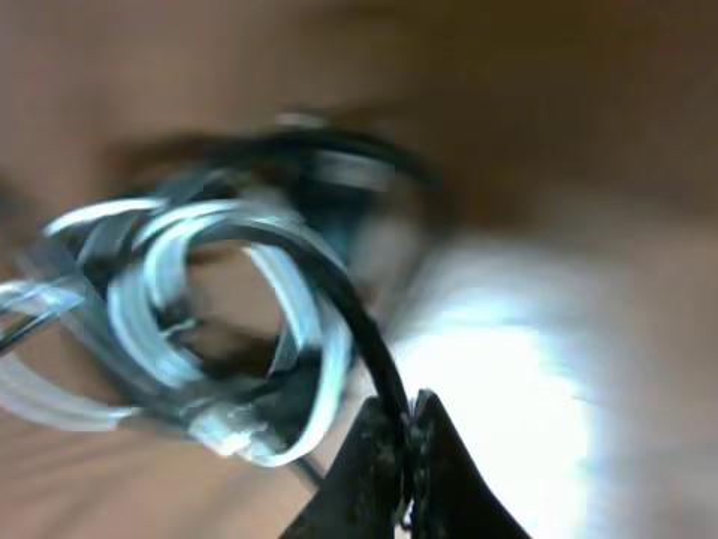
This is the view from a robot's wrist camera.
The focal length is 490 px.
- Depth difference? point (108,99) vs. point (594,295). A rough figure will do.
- Roughly 0.03 m farther from the camera.
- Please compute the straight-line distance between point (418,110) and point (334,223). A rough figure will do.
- Looks like 0.04 m.
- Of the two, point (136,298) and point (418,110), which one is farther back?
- I'd go with point (136,298).
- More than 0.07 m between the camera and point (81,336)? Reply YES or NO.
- YES.
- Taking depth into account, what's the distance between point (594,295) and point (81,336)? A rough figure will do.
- They're about 0.17 m apart.
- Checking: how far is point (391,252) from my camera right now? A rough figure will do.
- I'd estimate 0.14 m.
